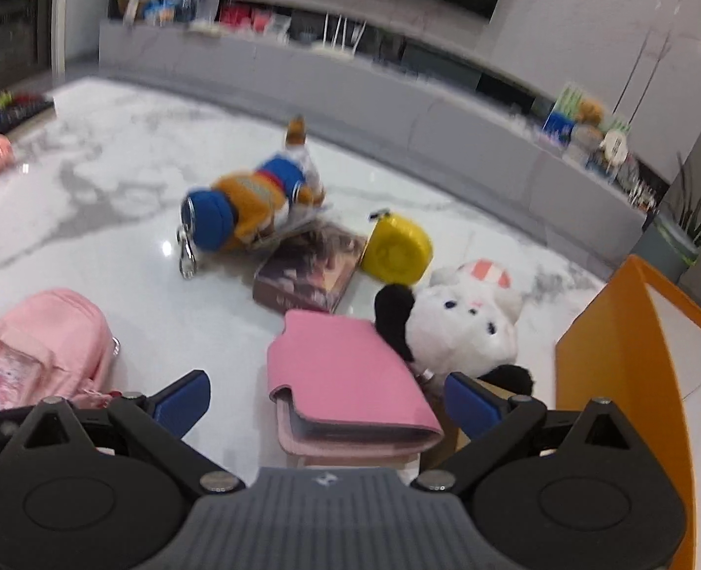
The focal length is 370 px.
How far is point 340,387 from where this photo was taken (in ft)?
0.550

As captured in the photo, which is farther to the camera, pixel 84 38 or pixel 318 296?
pixel 84 38

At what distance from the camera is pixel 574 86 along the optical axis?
127.2 centimetres

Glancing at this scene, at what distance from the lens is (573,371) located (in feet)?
0.817

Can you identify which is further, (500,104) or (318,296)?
(500,104)

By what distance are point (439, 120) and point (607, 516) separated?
1.589 m

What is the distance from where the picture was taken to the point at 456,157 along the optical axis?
4.867ft

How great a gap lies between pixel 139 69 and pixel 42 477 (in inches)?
95.59

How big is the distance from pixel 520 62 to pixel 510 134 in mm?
399

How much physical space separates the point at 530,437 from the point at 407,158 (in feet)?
5.064

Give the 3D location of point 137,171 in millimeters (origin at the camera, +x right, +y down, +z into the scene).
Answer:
(-218, -119, 323)

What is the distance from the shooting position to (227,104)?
1.485 meters

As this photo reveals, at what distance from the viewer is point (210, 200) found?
0.761 ft

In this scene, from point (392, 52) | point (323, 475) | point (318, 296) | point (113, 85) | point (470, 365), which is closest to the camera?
point (323, 475)

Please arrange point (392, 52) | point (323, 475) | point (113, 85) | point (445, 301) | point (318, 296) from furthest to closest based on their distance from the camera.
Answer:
point (392, 52) > point (113, 85) > point (318, 296) > point (445, 301) > point (323, 475)

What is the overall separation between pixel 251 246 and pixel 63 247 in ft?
0.542

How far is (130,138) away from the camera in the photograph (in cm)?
36.5

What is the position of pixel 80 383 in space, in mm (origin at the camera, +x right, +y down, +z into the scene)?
(-132, 48, 141)

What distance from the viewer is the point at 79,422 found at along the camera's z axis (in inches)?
2.65

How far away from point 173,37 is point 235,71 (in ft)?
1.582

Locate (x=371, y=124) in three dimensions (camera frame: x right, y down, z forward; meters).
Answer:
(0.099, -0.707, 1.530)

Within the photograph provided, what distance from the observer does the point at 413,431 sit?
166mm

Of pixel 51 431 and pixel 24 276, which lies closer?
pixel 51 431
